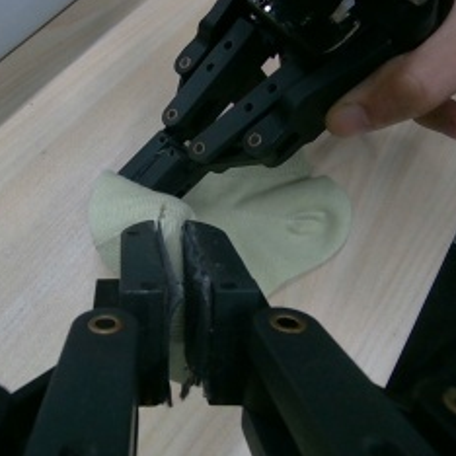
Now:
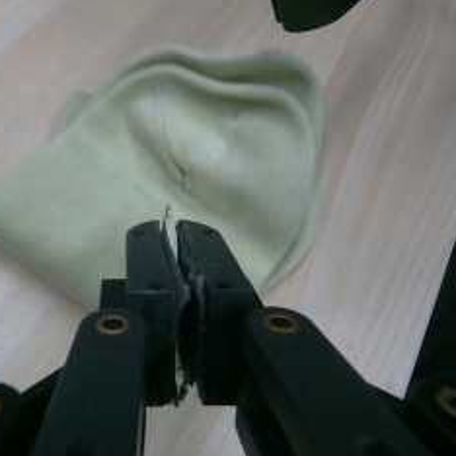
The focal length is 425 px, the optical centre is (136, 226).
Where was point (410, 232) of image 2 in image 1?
[419, 225]
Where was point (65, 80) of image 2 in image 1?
[158, 109]
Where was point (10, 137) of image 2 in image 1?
[121, 149]
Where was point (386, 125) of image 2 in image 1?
[405, 144]
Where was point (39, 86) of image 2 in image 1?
[140, 113]
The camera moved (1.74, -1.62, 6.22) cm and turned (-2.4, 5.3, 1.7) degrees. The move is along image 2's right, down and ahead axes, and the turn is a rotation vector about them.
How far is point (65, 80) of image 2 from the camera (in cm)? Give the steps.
In image 1: (158, 109)
Lens distortion: small
With the camera's turn undone = (158, 109) rotated by (2.4, -5.3, -1.7) degrees = (115, 90)
Parallax in x = 115 - 65 = 50 px
Pixels from centre = 115 - 136 = -21 px
Depth = (focal length * move right - pixels from centre * move ahead) / parallax = (425 * 1.74 - (-21) * 6.22) / 50 = (739.5 - (-130.62)) / 50 = 870.12 / 50 = 17.4 cm
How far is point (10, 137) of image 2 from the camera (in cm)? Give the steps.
In image 1: (121, 149)
Lens distortion: small
With the camera's turn undone = (121, 149) rotated by (2.4, -5.3, -1.7) degrees = (79, 131)
Parallax in x = 79 - 10 = 69 px
Pixels from centre = 79 - 136 = -57 px
Depth = (focal length * move right - pixels from centre * move ahead) / parallax = (425 * 1.74 - (-57) * 6.22) / 69 = (739.5 - (-354.54)) / 69 = 1094.04 / 69 = 15.9 cm
